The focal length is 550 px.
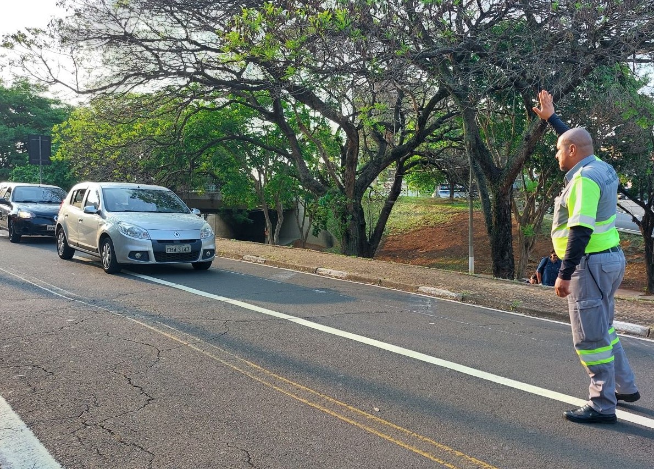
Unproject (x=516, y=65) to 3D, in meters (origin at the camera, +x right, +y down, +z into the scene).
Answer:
(3.66, -3.27, 10.58)

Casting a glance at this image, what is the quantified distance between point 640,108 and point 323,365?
10.5 m

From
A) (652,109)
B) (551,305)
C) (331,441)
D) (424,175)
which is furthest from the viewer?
(424,175)

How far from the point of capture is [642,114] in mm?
11852

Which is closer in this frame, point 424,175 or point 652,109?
point 652,109

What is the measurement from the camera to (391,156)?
58.2ft

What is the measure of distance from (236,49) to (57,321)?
25.2 feet

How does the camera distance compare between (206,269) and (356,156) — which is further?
(356,156)

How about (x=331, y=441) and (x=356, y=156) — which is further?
(x=356, y=156)

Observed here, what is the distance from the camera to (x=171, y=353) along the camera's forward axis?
16.7 ft

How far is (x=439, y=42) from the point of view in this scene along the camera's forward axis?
1067 cm

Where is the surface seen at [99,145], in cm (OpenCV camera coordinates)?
(-787, -306, 1894)

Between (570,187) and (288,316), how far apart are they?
3.89 metres

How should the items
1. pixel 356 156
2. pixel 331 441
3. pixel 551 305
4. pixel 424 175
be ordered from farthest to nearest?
pixel 424 175
pixel 356 156
pixel 551 305
pixel 331 441

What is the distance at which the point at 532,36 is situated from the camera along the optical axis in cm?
1050

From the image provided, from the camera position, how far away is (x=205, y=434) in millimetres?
3447

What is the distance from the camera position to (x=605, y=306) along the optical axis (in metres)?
3.93

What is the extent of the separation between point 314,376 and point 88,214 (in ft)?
25.7

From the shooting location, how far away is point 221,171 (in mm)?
27000

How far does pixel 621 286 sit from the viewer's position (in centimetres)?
2153

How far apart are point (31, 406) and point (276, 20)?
9.23 meters

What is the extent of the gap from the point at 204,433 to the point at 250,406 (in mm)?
508

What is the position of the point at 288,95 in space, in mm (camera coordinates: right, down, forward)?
(-1116, -3989, 15797)
